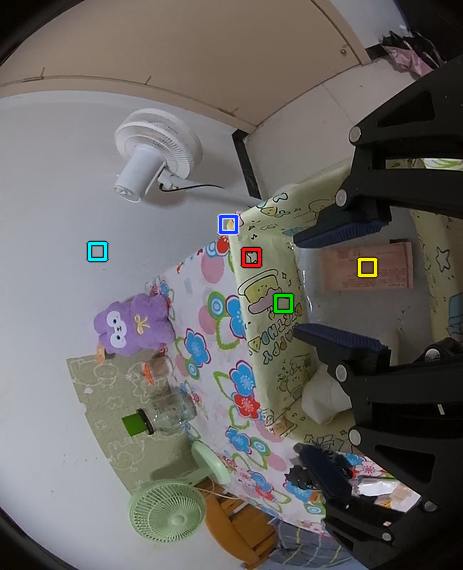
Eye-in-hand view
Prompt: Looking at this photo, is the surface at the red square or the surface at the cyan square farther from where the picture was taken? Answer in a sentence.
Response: Of the pair the surface at the red square and the surface at the cyan square, the one farther out is the surface at the cyan square.

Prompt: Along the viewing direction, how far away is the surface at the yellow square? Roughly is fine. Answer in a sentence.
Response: From the viewpoint of this photo, the surface at the yellow square is 17 cm away.

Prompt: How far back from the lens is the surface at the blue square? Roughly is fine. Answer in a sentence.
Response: From the viewpoint of this photo, the surface at the blue square is 18 cm away.

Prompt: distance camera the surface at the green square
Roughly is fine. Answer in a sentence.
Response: The estimated depth of the surface at the green square from the camera is 20 cm.

